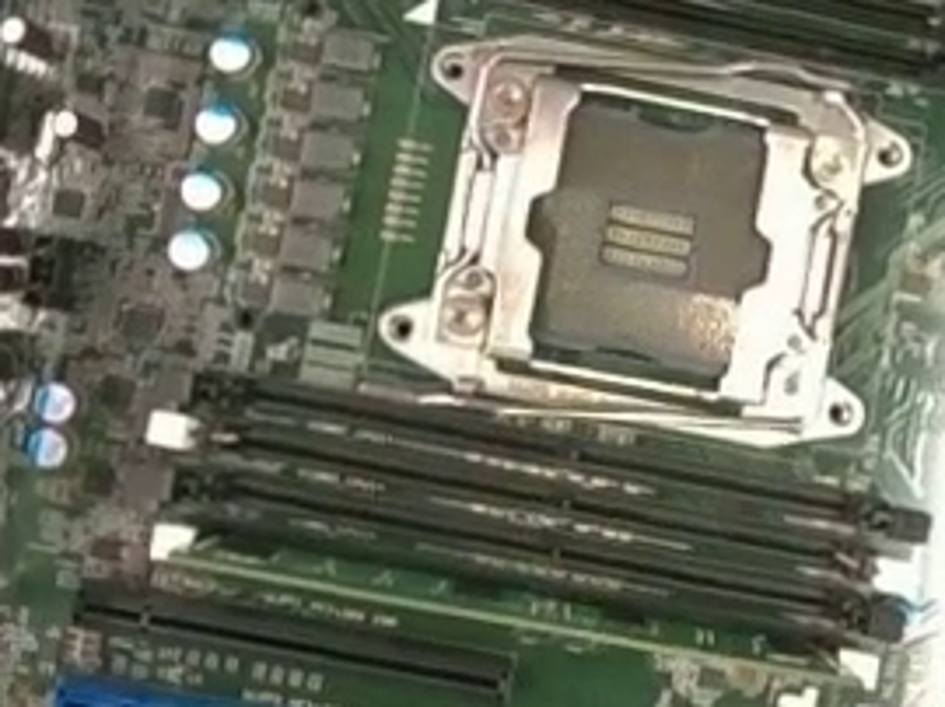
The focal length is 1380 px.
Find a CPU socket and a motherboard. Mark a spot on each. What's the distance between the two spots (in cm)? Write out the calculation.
CPU socket: pixel (652, 215), depth ≈ 29.2 cm
Motherboard: pixel (526, 264), depth ≈ 28.7 cm
Offset in the image plane ≈ 2.8 cm
Depth offset = 29.2 - 28.7 = 0.5 cm
Distance = √(offset in the image plane² + depth offset²) = √(2.8² + 0.5²) = 2.8 cm
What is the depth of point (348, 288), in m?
0.292
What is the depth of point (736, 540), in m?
0.292
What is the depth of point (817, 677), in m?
0.292
